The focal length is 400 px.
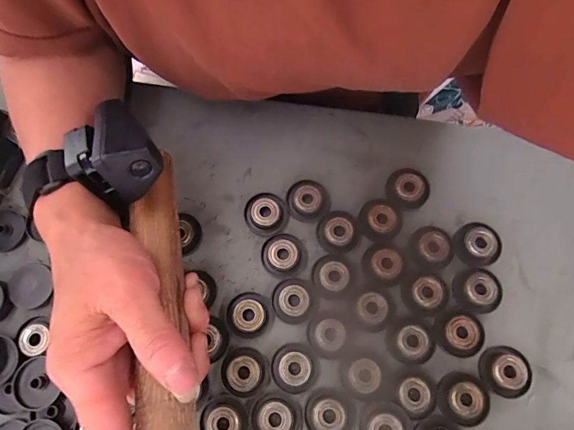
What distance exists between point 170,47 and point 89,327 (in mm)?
167

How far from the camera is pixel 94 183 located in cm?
22.2

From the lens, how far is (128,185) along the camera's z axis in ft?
0.706

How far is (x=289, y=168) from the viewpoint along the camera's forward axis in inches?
12.78

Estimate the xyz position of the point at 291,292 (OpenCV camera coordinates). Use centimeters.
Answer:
(0.3, 5.5, 28.8)

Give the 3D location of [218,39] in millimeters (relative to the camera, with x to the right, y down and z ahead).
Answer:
(-40, -102, 232)

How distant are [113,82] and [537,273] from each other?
13.55 inches

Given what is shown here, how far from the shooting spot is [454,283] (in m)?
0.301

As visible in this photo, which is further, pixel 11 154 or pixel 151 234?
pixel 11 154

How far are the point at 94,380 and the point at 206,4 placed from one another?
0.195 metres

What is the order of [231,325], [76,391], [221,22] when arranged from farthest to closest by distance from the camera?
[231,325], [221,22], [76,391]

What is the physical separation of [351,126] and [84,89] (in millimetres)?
205

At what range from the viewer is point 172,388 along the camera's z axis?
0.179 m

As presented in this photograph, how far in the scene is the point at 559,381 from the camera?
0.287 metres

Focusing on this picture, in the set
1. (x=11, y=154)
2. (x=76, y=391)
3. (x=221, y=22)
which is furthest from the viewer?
(x=11, y=154)

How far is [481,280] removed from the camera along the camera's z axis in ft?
0.975

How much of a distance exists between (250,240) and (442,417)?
17.8 cm

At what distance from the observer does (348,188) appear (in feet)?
1.059

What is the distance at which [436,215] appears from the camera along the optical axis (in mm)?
318

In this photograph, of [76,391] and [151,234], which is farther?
[151,234]

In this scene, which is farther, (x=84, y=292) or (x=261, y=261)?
(x=261, y=261)

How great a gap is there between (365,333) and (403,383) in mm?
39

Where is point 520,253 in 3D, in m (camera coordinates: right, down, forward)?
(0.175, 0.029, 0.314)
